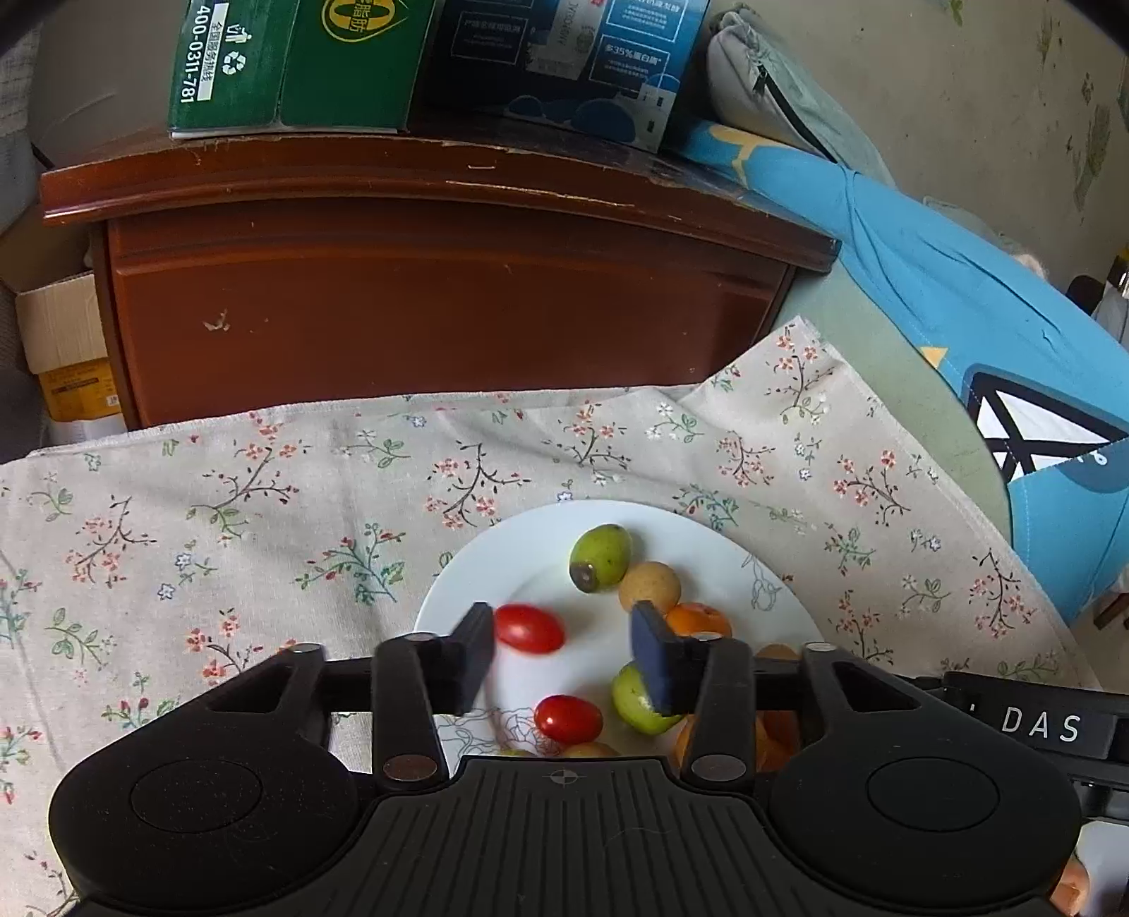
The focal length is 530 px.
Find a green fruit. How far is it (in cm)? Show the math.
Location: (600, 554)
Edges: (600, 525), (600, 591)
Span in the image = 591 - 525 = 66 px
True span ~ 3.1 cm
Depth = focal length * true span / span in the image = 530 * 3.1 / 66 = 24.9 cm
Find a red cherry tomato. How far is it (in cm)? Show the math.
Location: (530, 629)
Edges: (529, 605), (529, 654)
Span in the image = 654 - 605 = 49 px
True span ~ 2.1 cm
Depth = focal length * true span / span in the image = 530 * 2.1 / 49 = 22.7 cm
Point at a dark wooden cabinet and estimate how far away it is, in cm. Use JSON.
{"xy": [438, 281], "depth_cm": 26.0}
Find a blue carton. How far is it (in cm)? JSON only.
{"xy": [564, 56], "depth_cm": 35.8}
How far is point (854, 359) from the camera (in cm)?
33.3
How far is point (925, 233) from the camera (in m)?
0.262
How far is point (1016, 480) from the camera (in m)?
0.225
